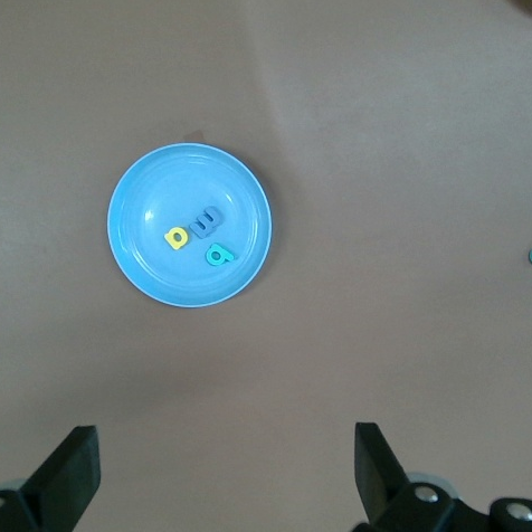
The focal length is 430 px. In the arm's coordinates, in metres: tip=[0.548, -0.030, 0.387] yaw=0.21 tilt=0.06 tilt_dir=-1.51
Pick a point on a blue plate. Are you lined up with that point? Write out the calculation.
Blue plate: pixel (189, 210)
Where the gripper would land: (250, 273)
Gap right in the picture ≈ -0.076 m
Gap up in the picture ≈ 0.077 m
Picture right, in the arm's axes = (cos(yaw), sin(yaw)) = (cos(0.21), sin(0.21)) = (0.978, 0.208)
Picture up, in the arm's axes = (-sin(yaw), cos(yaw)) = (-0.208, 0.978)
Move = gap right × picture right + gap up × picture up = -0.076 × (0.978, 0.208) + 0.077 × (-0.208, 0.978) = (-0.090, 0.059) m
Target = tip + move = (0.548, -0.030) + (-0.090, 0.059) = (0.458, 0.029) m
Distance to move = √((-0.090)² + 0.059²) = 0.108 m
Lined up (within 0.02 m)? 0.108 ≥ 0.02, so no
